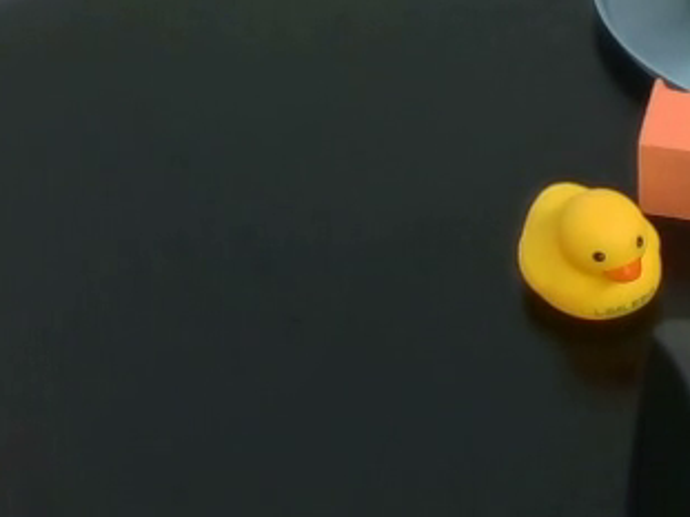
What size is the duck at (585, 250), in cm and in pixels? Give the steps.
True span: about 4.5 cm
Opposite edges: (520, 250), (657, 250)
Span in the image = 657 - 520 = 137 px
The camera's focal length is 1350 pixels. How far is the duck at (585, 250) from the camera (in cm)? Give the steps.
Distance = focal length * true span / span in the image = 1350 * 4.5 / 137 = 44.3 cm
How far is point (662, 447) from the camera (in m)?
0.108
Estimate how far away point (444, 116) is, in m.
0.548
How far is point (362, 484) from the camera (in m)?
0.415
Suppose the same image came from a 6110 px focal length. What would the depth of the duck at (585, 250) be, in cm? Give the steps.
Distance = focal length * true span / span in the image = 6110 * 4.5 / 137 = 200.7 cm
